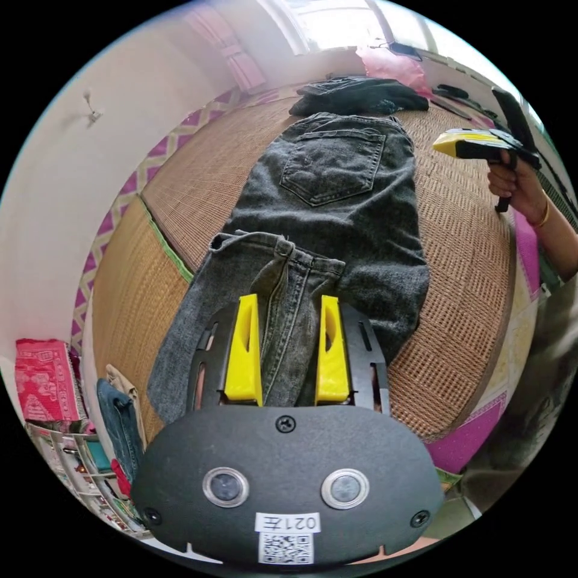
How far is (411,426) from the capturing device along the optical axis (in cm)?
11.8
